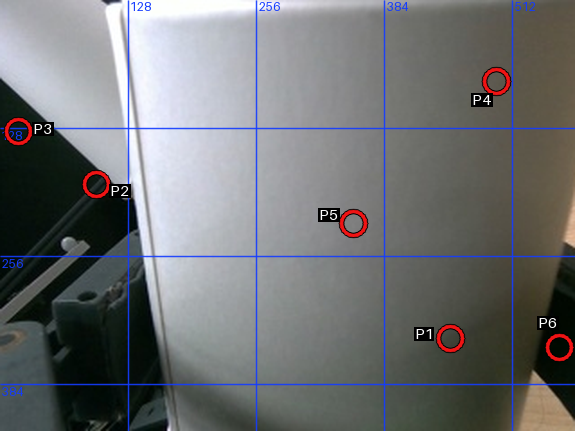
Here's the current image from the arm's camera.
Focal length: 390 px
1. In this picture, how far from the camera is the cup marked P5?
approx. 51mm
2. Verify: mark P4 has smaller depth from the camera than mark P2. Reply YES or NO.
YES
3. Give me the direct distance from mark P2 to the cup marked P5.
approx. 1432mm
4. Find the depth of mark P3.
approx. 1212mm
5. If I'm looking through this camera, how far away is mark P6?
approx. 72mm
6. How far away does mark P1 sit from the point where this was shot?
approx. 58mm
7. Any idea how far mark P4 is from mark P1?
approx. 37mm
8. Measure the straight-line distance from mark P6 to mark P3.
approx. 1461mm
